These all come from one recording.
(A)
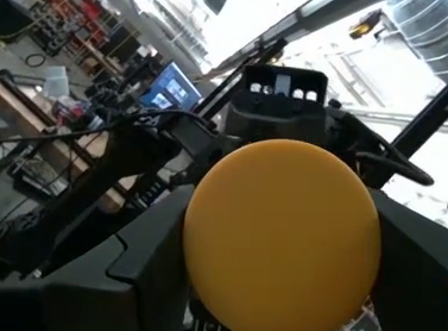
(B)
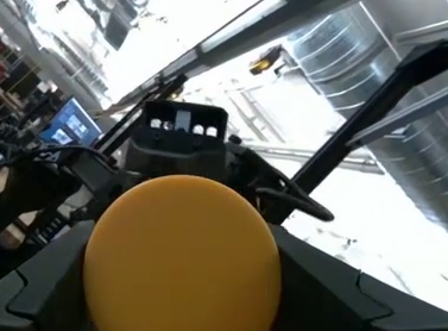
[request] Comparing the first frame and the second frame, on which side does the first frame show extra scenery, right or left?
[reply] Left.
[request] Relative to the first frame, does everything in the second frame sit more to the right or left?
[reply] Left.
